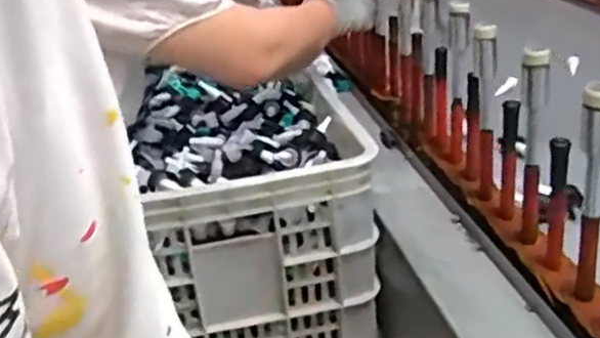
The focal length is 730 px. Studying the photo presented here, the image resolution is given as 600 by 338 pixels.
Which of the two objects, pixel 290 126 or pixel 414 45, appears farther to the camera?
pixel 414 45

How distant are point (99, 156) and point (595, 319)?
55.7 cm

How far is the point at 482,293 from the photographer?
29.44 inches

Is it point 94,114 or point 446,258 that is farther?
point 446,258

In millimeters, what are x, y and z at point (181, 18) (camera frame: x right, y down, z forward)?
(-127, -162, 786)

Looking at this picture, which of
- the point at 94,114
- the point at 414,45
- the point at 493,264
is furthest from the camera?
the point at 414,45

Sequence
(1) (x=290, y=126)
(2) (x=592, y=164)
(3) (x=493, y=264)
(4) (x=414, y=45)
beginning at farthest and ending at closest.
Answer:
(4) (x=414, y=45) → (1) (x=290, y=126) → (3) (x=493, y=264) → (2) (x=592, y=164)

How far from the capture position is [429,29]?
1.042m

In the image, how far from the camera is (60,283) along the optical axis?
9.81 inches

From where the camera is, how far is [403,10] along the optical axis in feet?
3.678

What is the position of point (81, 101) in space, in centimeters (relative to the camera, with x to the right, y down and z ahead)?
(-7.3, -2.3, 24.5)

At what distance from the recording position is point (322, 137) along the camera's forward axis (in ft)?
3.104

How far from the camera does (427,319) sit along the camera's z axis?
0.874m

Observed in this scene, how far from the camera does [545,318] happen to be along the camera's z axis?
698 mm

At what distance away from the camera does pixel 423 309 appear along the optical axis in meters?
0.879

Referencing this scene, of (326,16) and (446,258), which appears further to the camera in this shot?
(326,16)

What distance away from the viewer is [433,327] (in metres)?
0.870

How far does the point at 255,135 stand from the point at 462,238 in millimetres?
282

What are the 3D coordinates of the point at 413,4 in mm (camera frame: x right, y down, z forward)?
(169, -245, 1081)

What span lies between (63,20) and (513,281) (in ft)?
2.056

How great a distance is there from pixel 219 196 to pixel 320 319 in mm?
220

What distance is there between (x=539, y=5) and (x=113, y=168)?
1.990 metres

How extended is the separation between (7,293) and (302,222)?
651 mm
